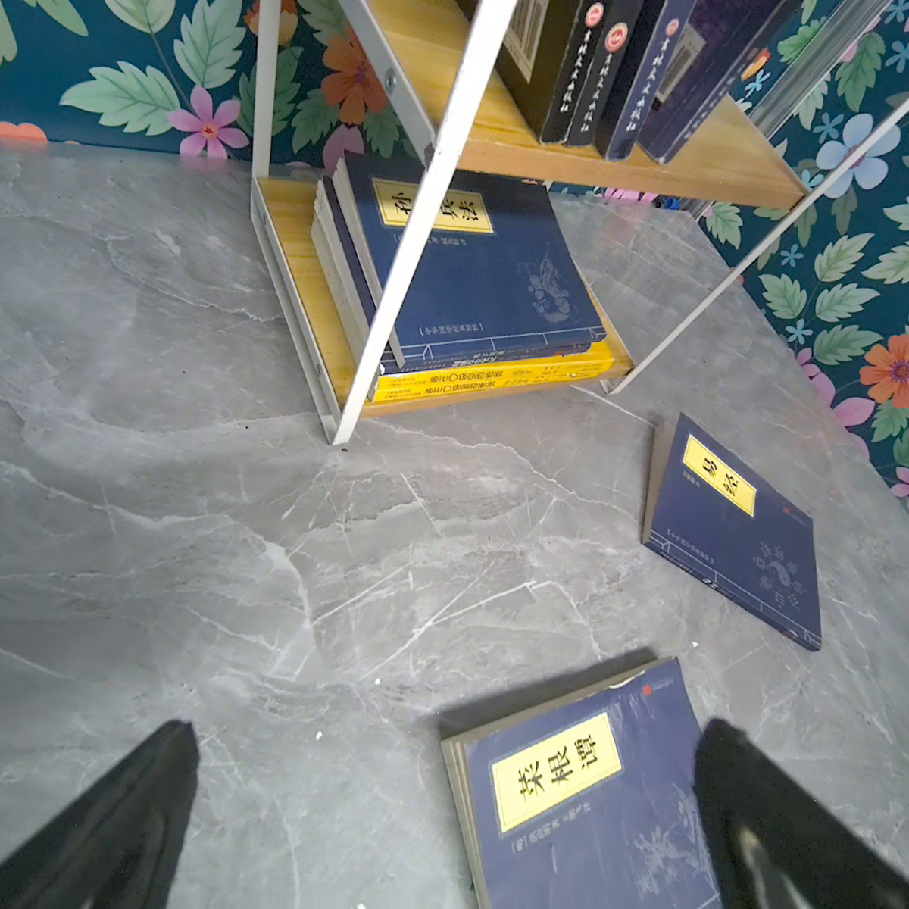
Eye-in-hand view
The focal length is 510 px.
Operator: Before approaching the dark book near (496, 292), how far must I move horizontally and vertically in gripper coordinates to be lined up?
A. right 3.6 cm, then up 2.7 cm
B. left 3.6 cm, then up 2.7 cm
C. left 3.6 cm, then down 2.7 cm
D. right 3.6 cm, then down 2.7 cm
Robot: A
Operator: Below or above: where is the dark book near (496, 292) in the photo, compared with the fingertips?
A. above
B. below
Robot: A
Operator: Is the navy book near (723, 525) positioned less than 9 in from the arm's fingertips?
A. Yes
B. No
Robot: B
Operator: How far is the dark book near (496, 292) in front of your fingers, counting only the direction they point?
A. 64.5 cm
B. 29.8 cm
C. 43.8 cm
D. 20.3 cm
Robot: B
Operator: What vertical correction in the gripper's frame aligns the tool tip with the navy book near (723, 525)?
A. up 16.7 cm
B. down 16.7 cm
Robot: B
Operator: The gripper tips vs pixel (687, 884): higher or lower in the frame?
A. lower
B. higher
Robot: B
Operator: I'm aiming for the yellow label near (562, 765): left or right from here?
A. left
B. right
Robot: B
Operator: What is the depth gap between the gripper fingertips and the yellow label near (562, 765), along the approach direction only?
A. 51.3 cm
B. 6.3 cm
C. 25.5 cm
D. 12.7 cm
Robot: D
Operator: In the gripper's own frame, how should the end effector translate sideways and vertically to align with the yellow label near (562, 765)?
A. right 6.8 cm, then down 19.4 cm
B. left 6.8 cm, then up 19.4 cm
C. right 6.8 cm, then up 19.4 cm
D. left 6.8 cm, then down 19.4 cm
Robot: A
